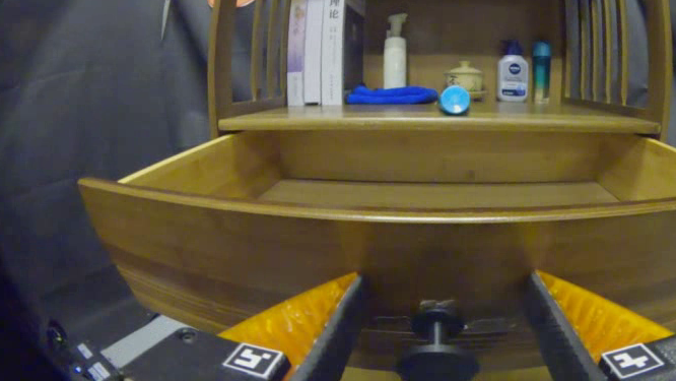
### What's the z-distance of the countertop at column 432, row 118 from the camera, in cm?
30.1 cm

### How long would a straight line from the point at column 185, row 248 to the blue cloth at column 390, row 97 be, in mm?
415 mm

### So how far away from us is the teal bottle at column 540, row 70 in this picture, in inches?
19.7 in

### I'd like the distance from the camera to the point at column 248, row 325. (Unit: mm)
111 mm

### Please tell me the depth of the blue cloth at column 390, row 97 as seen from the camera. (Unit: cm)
49.5 cm

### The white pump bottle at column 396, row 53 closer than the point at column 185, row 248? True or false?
False

